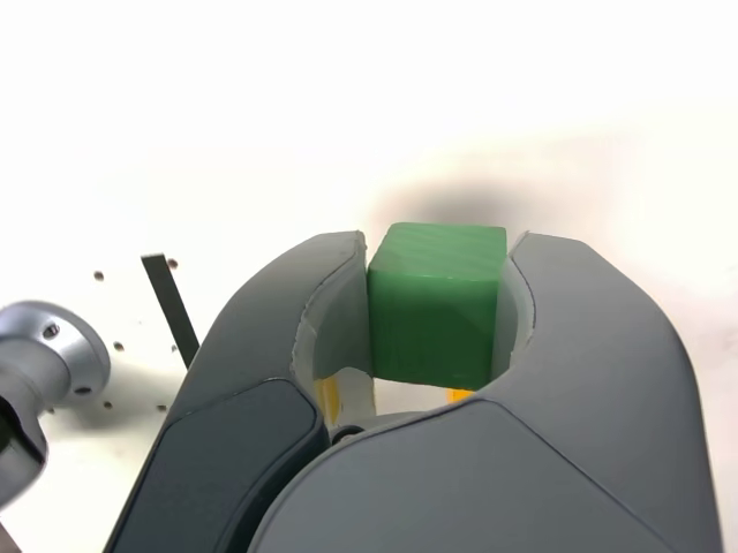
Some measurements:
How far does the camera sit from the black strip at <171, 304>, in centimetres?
The black strip at <171, 304> sits about 36.3 cm away.
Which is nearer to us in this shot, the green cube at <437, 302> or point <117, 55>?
The green cube at <437, 302> is closer.
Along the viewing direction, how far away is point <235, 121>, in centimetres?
Estimated at 30.1 cm.
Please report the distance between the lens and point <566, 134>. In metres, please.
About 0.293 m from the camera.
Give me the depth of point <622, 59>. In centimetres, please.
It's roughly 27.3 cm from the lens.
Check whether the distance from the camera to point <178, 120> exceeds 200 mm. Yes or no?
Yes
